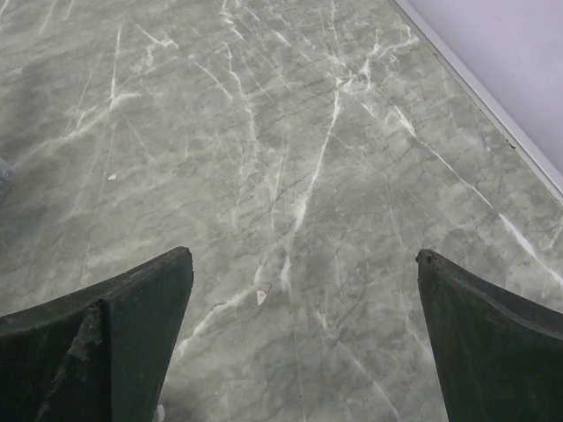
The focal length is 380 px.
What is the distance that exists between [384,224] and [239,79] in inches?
6.57

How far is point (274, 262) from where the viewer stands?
0.743 feet

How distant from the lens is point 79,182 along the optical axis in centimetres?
26.8

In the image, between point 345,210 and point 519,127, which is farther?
point 519,127

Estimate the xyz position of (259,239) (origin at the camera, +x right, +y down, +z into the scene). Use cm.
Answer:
(-1.2, 1.7, 23.5)

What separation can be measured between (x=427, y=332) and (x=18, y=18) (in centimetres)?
43.3

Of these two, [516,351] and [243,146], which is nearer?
[516,351]

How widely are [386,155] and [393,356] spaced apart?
0.132 metres

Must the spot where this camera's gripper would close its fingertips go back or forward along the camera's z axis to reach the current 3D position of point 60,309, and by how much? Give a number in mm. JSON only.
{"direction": "back", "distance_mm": 59}

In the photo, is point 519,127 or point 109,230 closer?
point 109,230

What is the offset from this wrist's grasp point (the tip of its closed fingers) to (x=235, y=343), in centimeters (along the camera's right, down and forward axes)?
(-3.3, 5.2, 5.6)

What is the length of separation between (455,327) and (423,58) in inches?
10.46

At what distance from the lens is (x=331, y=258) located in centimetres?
22.4

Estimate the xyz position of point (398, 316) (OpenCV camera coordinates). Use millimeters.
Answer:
(64, 57, 203)

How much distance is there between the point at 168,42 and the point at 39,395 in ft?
1.061

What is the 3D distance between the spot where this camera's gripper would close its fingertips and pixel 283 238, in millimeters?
85

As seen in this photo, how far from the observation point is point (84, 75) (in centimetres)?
32.3

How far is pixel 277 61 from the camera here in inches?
12.42

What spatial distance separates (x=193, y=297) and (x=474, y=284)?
160 millimetres

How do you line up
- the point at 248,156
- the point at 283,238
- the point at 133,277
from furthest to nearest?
the point at 248,156
the point at 283,238
the point at 133,277

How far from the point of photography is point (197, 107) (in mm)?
295

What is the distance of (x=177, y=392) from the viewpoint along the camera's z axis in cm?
19.6

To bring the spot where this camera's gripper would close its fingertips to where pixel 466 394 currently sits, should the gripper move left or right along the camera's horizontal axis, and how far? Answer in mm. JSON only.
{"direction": "right", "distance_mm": 40}

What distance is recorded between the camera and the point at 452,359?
0.106m

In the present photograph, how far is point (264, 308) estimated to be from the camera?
0.213m

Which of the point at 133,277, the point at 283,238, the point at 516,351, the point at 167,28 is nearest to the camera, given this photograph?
the point at 516,351

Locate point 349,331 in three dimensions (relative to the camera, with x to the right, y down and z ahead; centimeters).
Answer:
(3.7, 6.4, 20.2)
